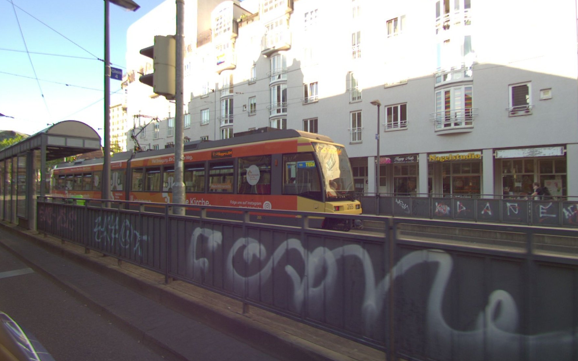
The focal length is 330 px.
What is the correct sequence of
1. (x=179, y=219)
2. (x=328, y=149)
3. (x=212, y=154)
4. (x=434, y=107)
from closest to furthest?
(x=328, y=149), (x=212, y=154), (x=179, y=219), (x=434, y=107)

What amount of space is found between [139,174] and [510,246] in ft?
51.4

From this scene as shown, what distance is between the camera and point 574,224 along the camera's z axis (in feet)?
29.8

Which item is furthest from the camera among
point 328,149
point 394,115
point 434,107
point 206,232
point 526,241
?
point 394,115

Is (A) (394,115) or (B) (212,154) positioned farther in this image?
(A) (394,115)

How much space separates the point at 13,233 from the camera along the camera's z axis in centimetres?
911

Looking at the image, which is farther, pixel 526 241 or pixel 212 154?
pixel 212 154

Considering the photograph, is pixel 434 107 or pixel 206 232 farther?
pixel 434 107

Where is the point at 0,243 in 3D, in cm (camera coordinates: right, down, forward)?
(-752, 160, 841)

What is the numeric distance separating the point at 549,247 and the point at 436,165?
47.7 feet

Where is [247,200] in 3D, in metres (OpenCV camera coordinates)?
(-1.39, 0.64, 10.85)

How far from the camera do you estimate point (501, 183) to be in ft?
63.8

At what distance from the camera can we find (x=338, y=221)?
33.2 ft

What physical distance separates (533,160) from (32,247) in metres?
22.7

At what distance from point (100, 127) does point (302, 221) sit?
589 cm

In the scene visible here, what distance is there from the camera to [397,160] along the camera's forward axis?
20.5 meters

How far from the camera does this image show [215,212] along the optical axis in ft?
39.6

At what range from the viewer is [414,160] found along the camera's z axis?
1980cm

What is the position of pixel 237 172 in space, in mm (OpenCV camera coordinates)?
(-2212, -328, 13978)

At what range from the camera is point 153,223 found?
1427 centimetres

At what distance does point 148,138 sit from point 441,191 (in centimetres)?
3396

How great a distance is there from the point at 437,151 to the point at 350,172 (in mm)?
10308

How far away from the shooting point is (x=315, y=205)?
9.50 metres
